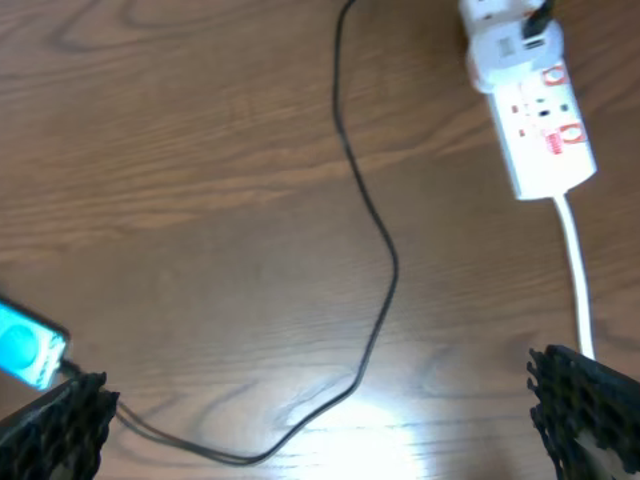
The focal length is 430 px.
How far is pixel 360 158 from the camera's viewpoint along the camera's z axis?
435mm

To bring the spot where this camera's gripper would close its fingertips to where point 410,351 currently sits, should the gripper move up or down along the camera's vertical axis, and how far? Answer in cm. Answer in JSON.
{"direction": "down", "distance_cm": 7.3}

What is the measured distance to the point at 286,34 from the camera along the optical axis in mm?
451

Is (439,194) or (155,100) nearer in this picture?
(439,194)

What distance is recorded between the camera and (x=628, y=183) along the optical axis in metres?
0.398

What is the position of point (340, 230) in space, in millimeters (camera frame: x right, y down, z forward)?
(20, -10, 435)

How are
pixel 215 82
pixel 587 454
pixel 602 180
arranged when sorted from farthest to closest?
pixel 215 82
pixel 602 180
pixel 587 454

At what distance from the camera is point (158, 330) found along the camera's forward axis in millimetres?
462

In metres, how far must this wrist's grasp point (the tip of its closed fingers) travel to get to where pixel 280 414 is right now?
0.374

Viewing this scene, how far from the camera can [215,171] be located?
458mm

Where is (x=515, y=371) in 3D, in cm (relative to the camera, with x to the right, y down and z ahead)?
(18.0, 12.1, 40.5)

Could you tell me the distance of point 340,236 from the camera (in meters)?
0.435

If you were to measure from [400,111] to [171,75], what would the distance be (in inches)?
9.98

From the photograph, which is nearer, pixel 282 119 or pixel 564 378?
pixel 564 378

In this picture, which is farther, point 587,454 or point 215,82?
point 215,82

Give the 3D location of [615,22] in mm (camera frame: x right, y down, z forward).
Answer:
(272, -201, 405)

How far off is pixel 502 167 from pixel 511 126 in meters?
0.039

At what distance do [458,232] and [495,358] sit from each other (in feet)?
0.399

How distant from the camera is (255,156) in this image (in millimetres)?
452

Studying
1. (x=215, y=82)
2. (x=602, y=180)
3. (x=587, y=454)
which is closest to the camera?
(x=587, y=454)

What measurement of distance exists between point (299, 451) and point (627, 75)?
0.474m

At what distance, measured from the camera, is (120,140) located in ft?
1.565

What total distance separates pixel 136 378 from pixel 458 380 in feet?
1.099

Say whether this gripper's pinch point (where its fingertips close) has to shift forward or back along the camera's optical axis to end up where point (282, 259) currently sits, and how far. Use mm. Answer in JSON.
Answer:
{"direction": "forward", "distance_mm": 349}

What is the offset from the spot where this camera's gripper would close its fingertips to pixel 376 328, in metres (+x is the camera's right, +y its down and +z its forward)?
(0.059, 0.052, 0.332)

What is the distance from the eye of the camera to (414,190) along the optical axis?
0.426 metres

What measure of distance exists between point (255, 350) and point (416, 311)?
168 millimetres
